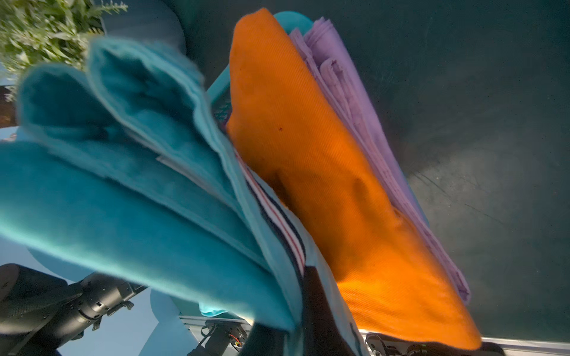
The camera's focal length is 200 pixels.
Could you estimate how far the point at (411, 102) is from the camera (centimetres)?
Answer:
Approximately 21.8 centimetres.
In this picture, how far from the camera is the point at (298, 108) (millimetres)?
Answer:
The point at (298, 108) sits about 124 millimetres away.
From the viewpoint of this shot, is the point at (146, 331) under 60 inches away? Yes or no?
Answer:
Yes
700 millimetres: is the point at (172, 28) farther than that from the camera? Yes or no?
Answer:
No
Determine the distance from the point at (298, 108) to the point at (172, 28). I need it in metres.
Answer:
About 0.286 metres, straight-line.
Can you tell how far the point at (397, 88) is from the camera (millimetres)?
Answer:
I'd say 219 millimetres.
